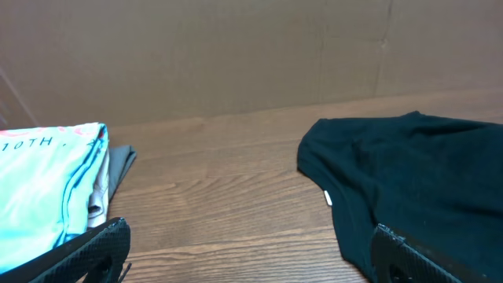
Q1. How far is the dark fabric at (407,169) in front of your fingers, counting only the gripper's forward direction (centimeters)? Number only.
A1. 25.3

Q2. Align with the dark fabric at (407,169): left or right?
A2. right

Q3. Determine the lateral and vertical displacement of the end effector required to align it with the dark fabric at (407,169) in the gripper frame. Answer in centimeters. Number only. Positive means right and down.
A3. 23.1, 13.1

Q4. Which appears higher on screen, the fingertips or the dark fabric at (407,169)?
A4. the dark fabric at (407,169)

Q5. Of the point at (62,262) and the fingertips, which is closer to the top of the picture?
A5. the fingertips

